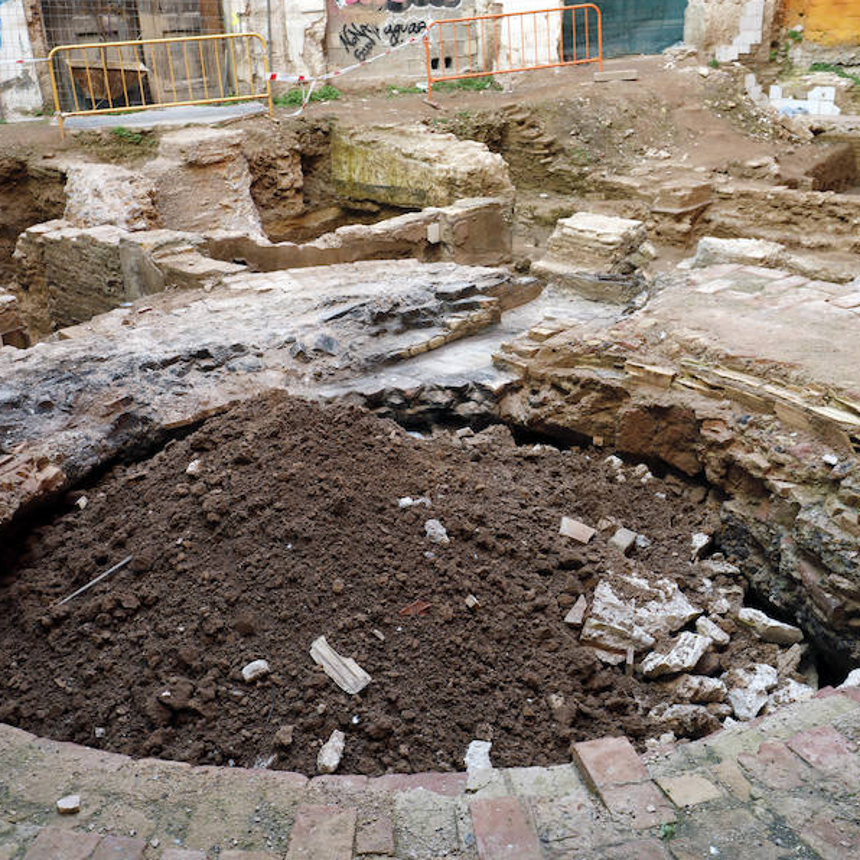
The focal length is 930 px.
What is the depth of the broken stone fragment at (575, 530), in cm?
493.4
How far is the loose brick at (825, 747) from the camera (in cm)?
296.3
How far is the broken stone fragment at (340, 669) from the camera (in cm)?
385.2
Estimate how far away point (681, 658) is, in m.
4.230
